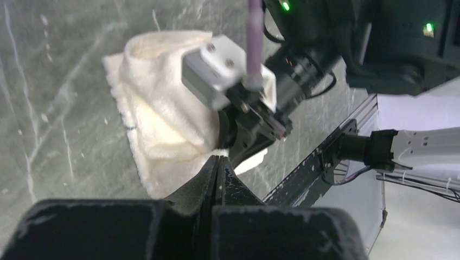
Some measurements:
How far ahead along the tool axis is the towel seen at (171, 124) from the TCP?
Approx. 0.085 m.

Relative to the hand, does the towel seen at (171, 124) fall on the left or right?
I'm going with left.

